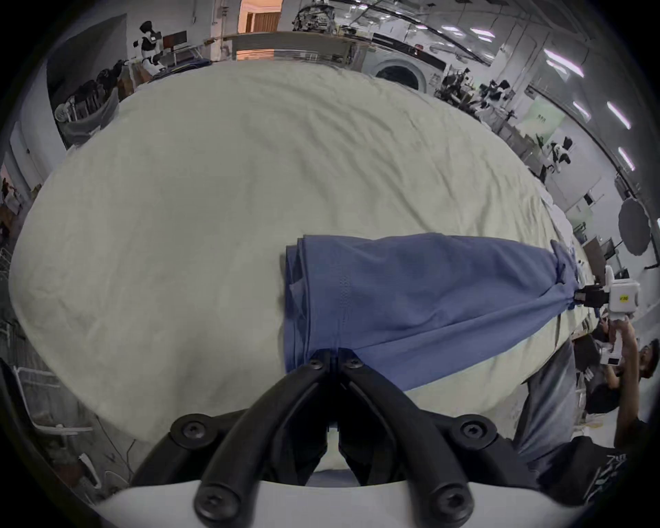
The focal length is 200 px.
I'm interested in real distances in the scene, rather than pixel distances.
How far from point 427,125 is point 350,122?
0.793ft

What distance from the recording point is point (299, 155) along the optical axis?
0.648 feet

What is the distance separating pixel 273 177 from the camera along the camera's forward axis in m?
0.179

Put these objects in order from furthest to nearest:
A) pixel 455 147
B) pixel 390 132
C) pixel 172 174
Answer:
pixel 455 147 → pixel 390 132 → pixel 172 174

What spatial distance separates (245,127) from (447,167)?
12.72 inches

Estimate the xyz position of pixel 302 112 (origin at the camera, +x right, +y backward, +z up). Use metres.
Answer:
(-0.044, -0.246, 0.239)

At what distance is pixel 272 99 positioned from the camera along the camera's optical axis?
25.5cm

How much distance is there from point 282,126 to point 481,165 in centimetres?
44.9

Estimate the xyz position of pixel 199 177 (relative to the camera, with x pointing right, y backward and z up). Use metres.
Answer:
(-0.135, -0.160, 0.089)

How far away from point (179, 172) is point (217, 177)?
52 millimetres

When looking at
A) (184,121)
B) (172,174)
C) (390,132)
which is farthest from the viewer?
(390,132)

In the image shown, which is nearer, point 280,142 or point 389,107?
point 280,142

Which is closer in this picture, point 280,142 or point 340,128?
point 280,142

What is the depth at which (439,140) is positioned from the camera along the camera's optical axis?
324 mm

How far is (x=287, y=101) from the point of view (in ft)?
0.847

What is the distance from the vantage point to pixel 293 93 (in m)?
0.281

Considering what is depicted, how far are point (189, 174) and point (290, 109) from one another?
0.646 ft

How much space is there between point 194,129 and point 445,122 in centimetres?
63.1

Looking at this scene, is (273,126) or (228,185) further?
(273,126)

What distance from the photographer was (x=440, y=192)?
234 millimetres

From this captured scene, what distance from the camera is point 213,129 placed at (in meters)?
0.192

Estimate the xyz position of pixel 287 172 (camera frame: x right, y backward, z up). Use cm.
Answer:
(-4.4, -18.5, 9.5)

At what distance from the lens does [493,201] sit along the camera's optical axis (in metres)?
0.277
